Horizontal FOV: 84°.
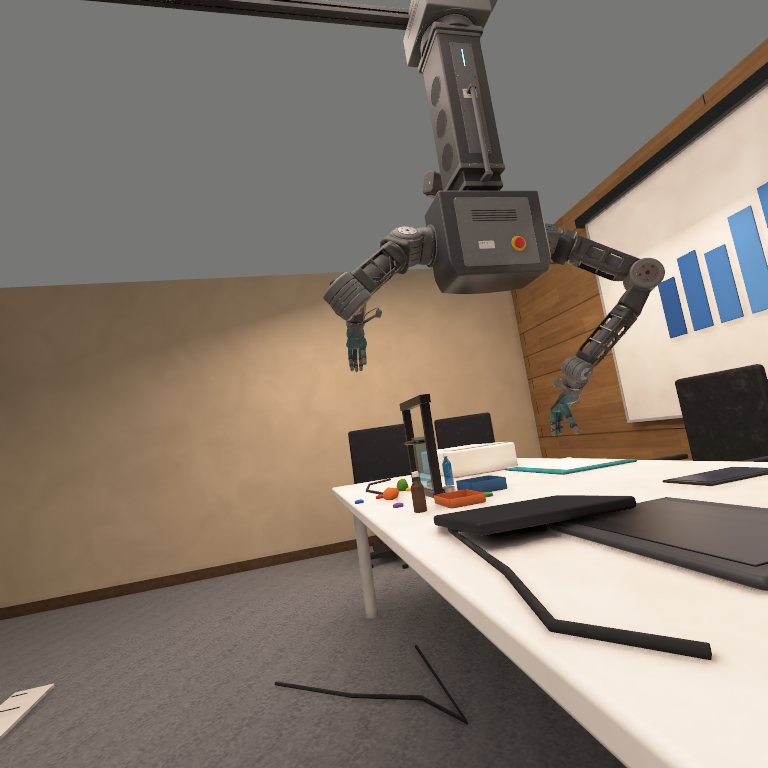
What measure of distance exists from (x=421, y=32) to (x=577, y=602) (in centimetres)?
167.8

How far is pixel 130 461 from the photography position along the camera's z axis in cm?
380.5

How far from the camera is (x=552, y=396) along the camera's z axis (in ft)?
14.393

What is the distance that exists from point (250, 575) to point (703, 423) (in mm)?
3521

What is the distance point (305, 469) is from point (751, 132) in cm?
396.0

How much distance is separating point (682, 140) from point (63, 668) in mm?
4767

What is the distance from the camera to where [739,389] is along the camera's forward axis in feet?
7.055

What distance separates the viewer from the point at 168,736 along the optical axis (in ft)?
5.293

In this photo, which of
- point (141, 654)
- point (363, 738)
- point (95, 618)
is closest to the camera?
point (363, 738)

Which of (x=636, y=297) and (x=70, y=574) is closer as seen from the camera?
(x=636, y=297)

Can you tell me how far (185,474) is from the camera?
3.885m

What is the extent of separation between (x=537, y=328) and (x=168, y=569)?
422.5 centimetres

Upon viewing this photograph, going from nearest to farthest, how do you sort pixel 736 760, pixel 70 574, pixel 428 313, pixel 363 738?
pixel 736 760 → pixel 363 738 → pixel 70 574 → pixel 428 313

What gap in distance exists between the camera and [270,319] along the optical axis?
4278 mm

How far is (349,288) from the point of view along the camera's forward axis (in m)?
1.090

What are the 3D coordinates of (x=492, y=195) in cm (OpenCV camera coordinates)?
(32.7, -56.8, 128.5)

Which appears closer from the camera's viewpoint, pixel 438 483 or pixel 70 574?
pixel 438 483

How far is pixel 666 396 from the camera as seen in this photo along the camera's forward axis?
3011mm

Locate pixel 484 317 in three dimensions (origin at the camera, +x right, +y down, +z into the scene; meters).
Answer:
(1.133, -0.749, 4.803)

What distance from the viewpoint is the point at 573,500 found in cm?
101.0

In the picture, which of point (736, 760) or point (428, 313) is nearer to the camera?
point (736, 760)

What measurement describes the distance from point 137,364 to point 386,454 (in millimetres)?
2478

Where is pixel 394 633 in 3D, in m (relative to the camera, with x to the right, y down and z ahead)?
(0.054, 1.289, 2.203)
